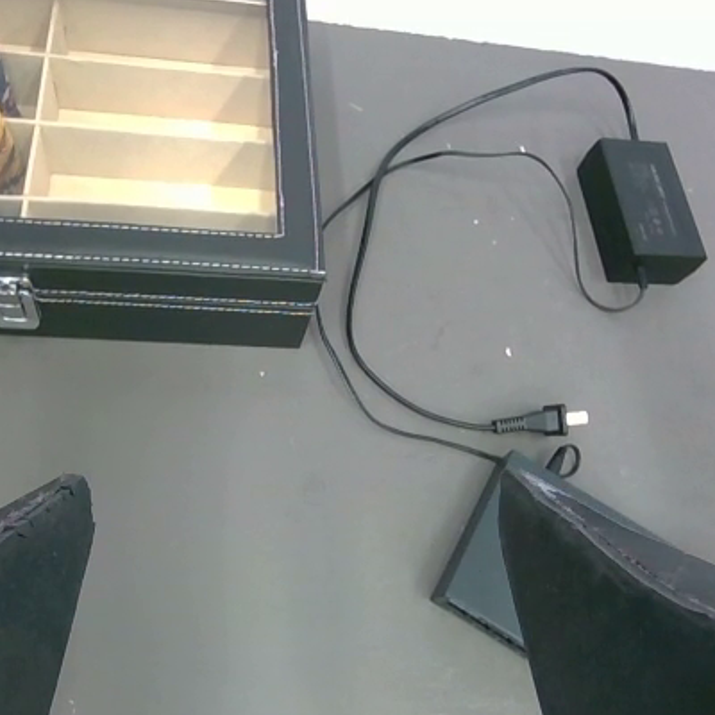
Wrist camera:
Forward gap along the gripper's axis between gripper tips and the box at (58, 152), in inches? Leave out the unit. 12.8
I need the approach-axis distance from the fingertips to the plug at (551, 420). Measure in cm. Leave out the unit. 19.4
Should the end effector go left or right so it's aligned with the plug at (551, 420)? right
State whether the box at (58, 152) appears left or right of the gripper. left
